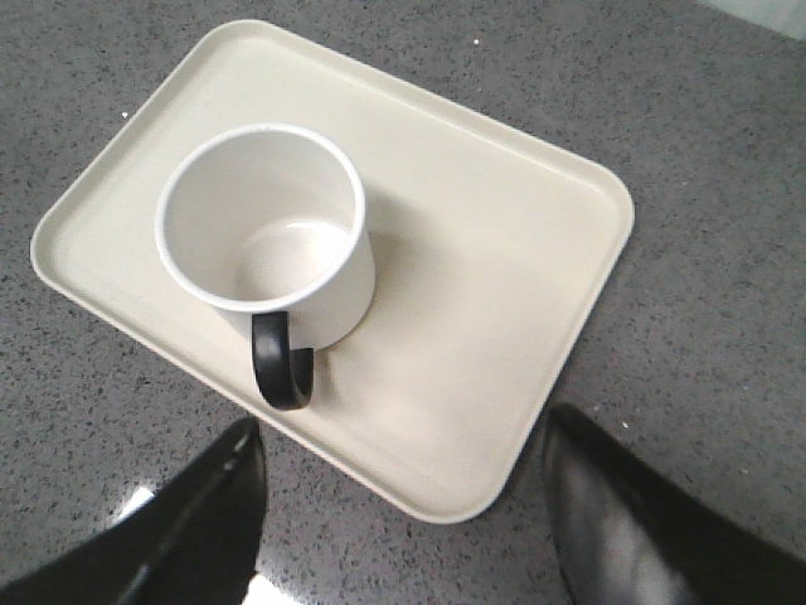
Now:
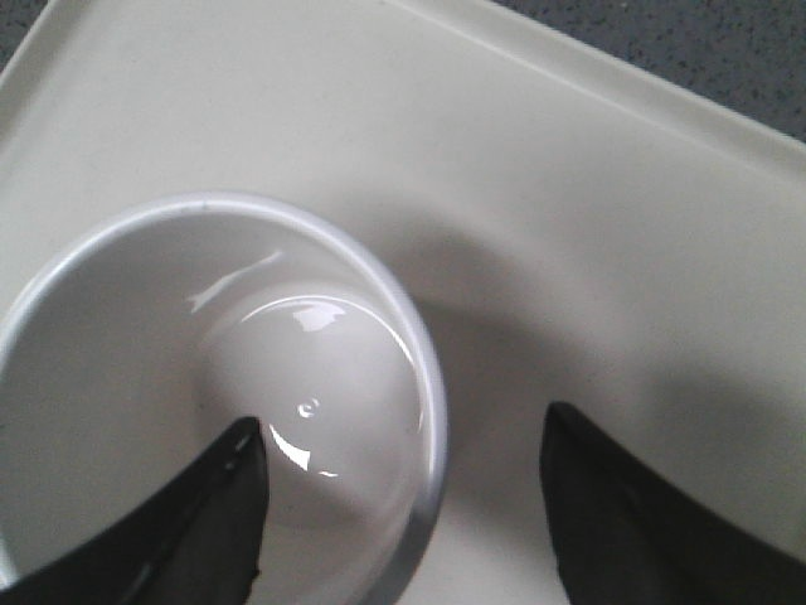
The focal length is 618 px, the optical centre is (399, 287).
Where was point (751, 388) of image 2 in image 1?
[536, 268]
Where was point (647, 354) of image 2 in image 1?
[484, 253]
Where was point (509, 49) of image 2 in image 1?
[417, 109]
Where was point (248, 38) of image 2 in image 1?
[279, 100]
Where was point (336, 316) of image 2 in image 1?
[318, 235]
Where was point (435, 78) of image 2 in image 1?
[378, 121]
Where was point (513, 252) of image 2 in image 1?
[416, 204]
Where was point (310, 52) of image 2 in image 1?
[312, 107]
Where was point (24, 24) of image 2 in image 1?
[153, 90]
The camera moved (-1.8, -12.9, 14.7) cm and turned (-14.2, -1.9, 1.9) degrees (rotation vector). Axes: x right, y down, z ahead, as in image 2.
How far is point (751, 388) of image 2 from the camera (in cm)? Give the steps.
In image 1: (536, 268)
Lens distortion: small
Corrected for the turn = (536, 268) rotated by (14.2, 1.9, -1.9) degrees = (560, 104)
Parallax in y = 104 − 388 = -284 px
Pixels from centre = 104 − 287 = -183 px
Depth = (focal length × move down − pixels from centre × move ahead) / parallax = (618 × (-12.9) − (-183) × 14.7) / (-284) = (-7972.2 − (-2690.1)) / (-284) = -5282.1 / (-284) = 18.6 cm
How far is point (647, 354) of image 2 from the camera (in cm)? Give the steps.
In image 1: (484, 253)
Lens distortion: small
Corrected for the turn = (484, 253) rotated by (14.2, 1.9, -1.9) degrees = (506, 90)
Parallax in y = 90 − 354 = -264 px
Pixels from centre = 90 − 287 = -197 px
Depth = (focal length × move down − pixels from centre × move ahead) / parallax = (618 × (-12.9) − (-197) × 14.7) / (-264) = (-7972.2 − (-2895.9)) / (-264) = -5076.3 / (-264) = 19.2 cm
